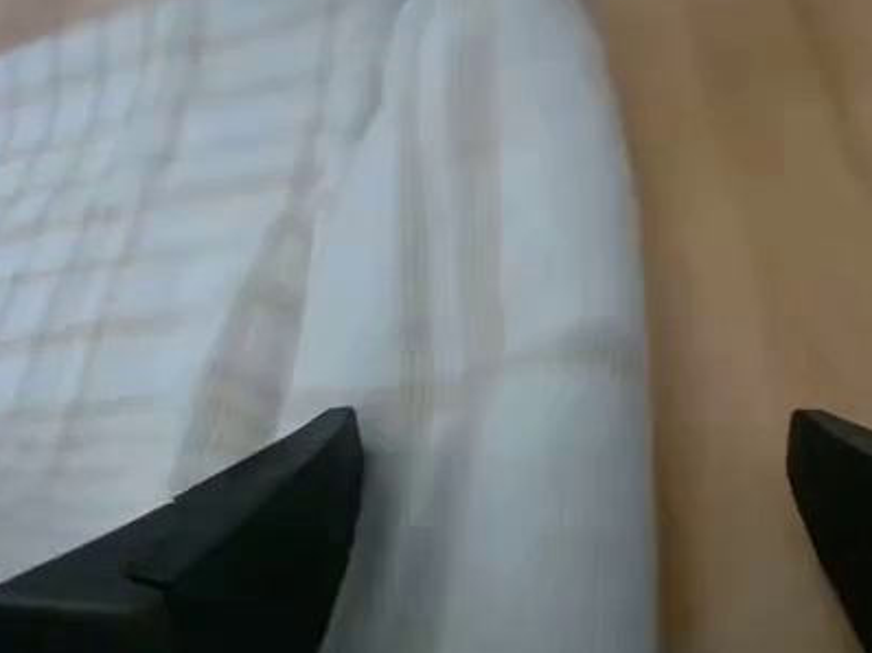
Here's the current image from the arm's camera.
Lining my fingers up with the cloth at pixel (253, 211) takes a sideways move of 75 mm to the left.
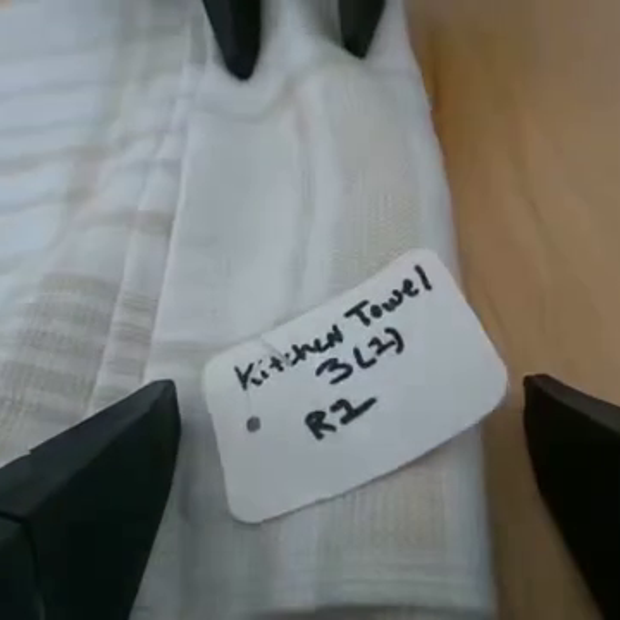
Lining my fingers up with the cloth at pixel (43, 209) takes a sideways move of 79 mm to the left.
